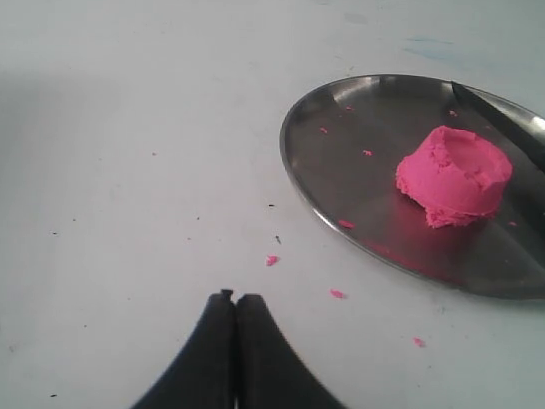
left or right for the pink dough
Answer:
Hmm, right.
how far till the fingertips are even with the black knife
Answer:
Around 34.0 centimetres to go.
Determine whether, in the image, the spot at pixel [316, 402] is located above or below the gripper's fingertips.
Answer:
The spot at pixel [316, 402] appears below the gripper's fingertips in the image.
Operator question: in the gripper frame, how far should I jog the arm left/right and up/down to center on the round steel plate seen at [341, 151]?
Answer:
It's 8.9 centimetres right and 3.2 centimetres down.
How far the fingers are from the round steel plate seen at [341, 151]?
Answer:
Around 30.3 centimetres to the round steel plate.
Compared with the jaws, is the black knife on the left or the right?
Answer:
Right for the black knife.
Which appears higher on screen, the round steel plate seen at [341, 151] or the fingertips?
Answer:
The round steel plate seen at [341, 151] is higher in the image.
